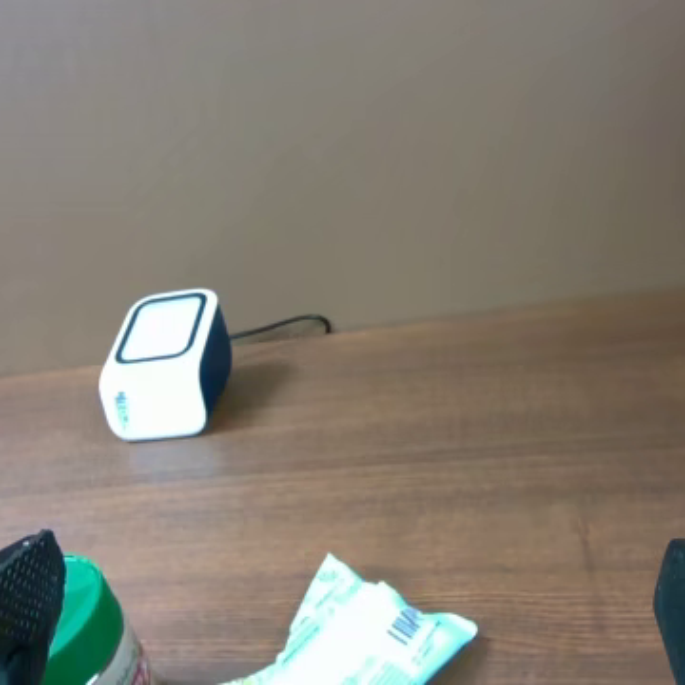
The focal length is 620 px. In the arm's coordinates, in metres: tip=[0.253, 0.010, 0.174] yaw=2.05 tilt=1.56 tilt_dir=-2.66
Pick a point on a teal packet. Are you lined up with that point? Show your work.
Teal packet: pixel (356, 638)
Spot straight below the gripper: below the picture
Offset right in the picture ≈ -0.030 m
Offset up in the picture ≈ 0.115 m
Picture right, in the arm's axes = (cos(yaw), sin(yaw)) = (cos(2.05), sin(2.05)) = (-0.461, 0.887)
Picture up, in the arm's axes = (-sin(yaw), cos(yaw)) = (-0.887, -0.461)
Move = offset right × picture right + offset up × picture up = -0.030 × (-0.461, 0.887) + 0.115 × (-0.887, -0.461) = (-0.088, -0.080) m
Goal = tip + move = (0.253, 0.010) + (-0.088, -0.080) = (0.165, -0.070) m
Length of the move = √((-0.088)² + (-0.080)²) = 0.119 m
Lined up (within 0.02 m)? 0.119 ≥ 0.02, so no
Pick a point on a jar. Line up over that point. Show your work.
Jar: pixel (90, 619)
Spot straight below the gripper: below the picture
Offset right in the picture ≈ -0.122 m
Offset up in the picture ≈ 0.092 m
Picture right, in the arm's axes = (cos(yaw), sin(yaw)) = (cos(2.05), sin(2.05)) = (-0.461, 0.887)
Picture up, in the arm's axes = (-sin(yaw), cos(yaw)) = (-0.887, -0.461)
Move = offset right × picture right + offset up × picture up = -0.122 × (-0.461, 0.887) + 0.092 × (-0.887, -0.461) = (-0.025, -0.151) m
Goal = tip + move = (0.253, 0.010) + (-0.025, -0.151) = (0.228, -0.141) m
Length of the move = √((-0.025)² + (-0.151)²) = 0.153 m
Already lined up (within 0.02 m)? 0.153 ≥ 0.02, so no
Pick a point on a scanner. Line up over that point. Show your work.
Scanner: pixel (166, 362)
Spot straight below the gripper: below the picture
Offset right in the picture ≈ -0.187 m
Offset up in the picture ≈ 0.375 m
Picture right, in the arm's axes = (cos(yaw), sin(yaw)) = (cos(2.05), sin(2.05)) = (-0.461, 0.887)
Picture up, in the arm's axes = (-sin(yaw), cos(yaw)) = (-0.887, -0.461)
Move = offset right × picture right + offset up × picture up = -0.187 × (-0.461, 0.887) + 0.375 × (-0.887, -0.461) = (-0.246, -0.339) m
Goal = tip + move = (0.253, 0.010) + (-0.246, -0.339) = (0.007, -0.329) m
Length of the move = √((-0.246)² + (-0.339)²) = 0.419 m
Already lined up (within 0.02 m)? 0.419 ≥ 0.02, so no
